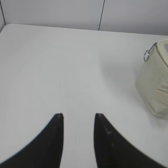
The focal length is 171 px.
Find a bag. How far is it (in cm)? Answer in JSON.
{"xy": [162, 88], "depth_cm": 33.0}
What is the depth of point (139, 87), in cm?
42.1
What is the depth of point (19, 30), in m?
0.585
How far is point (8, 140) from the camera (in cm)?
31.8
